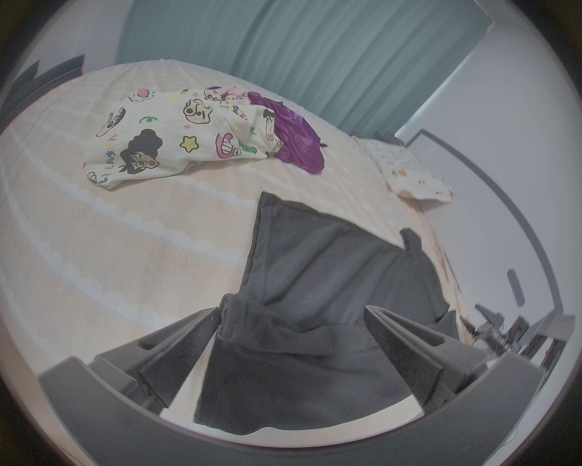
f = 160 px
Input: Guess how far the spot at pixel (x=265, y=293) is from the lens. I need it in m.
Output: 0.142
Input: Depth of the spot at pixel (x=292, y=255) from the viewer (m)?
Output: 0.182
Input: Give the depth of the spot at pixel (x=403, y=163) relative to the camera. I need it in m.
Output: 0.740
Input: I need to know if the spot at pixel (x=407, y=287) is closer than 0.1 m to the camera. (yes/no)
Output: no
